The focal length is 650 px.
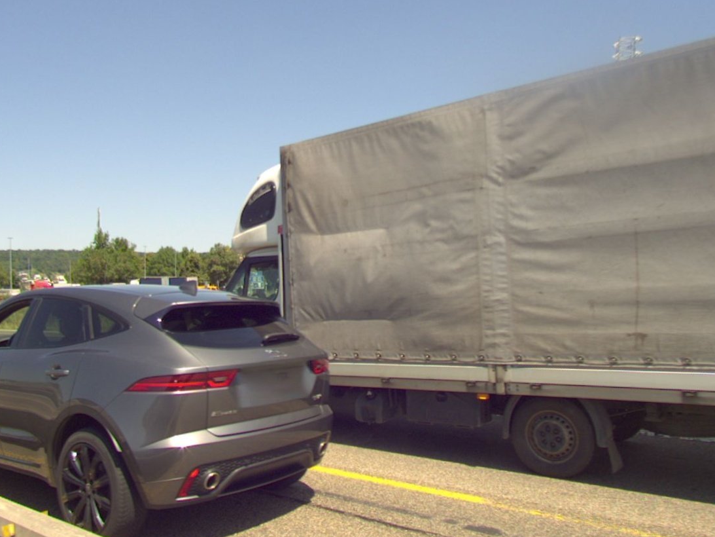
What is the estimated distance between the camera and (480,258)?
225 inches

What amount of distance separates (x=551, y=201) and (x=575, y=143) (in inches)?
18.2

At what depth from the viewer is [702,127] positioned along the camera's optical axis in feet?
16.3

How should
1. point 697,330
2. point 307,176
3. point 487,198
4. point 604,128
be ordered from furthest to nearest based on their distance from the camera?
point 307,176, point 487,198, point 604,128, point 697,330

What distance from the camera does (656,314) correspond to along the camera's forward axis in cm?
506

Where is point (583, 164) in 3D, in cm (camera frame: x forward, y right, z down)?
(533, 171, -77)

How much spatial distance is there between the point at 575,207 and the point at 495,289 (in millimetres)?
884

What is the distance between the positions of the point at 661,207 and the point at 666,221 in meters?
0.11

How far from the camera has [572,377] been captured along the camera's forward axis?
17.5 ft

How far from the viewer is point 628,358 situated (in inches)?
203

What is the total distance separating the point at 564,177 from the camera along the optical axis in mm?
5393

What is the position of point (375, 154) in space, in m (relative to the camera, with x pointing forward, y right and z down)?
(6.37, 0.15, -1.06)

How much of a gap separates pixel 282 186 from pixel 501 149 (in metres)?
2.50

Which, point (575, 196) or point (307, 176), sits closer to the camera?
point (575, 196)

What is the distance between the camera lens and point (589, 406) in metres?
5.41

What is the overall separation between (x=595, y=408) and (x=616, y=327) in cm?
92

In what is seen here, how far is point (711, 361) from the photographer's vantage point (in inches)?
192

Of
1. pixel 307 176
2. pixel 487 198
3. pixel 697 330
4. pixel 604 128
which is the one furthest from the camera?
pixel 307 176

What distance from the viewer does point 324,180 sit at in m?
6.94

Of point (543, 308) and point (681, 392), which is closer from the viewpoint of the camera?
point (681, 392)

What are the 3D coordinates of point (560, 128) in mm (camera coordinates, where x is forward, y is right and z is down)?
(5454, 1580, -1072)

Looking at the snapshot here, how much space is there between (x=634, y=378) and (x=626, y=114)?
1.91 metres

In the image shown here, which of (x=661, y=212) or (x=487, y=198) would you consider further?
(x=487, y=198)
